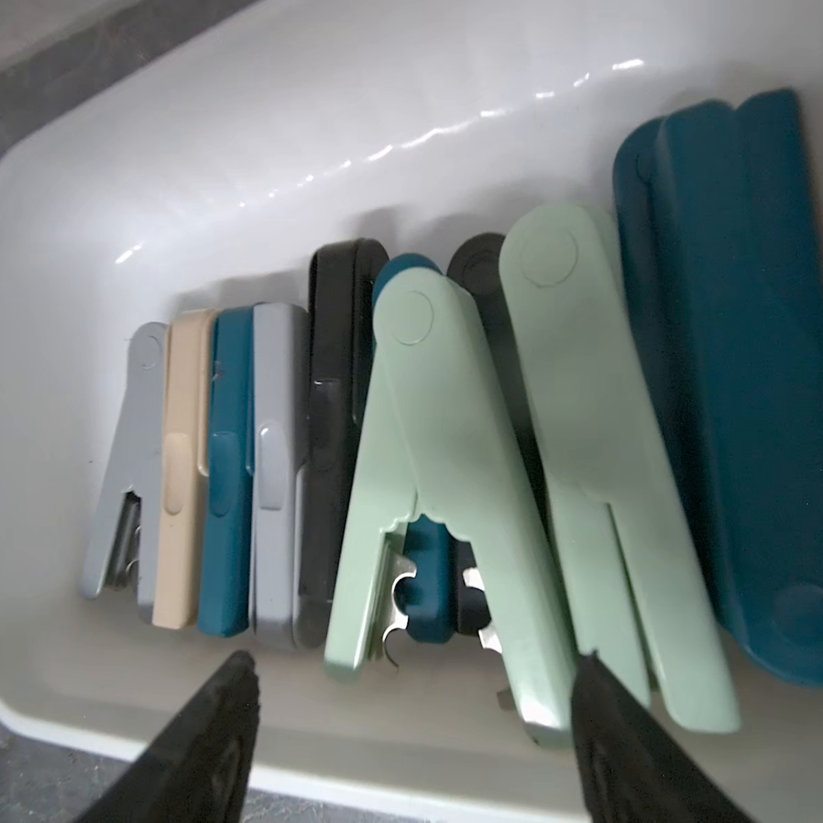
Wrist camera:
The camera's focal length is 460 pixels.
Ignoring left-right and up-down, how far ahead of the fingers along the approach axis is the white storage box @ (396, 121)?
164mm.

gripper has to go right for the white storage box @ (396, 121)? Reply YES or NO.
NO.

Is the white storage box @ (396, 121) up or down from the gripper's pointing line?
Up.

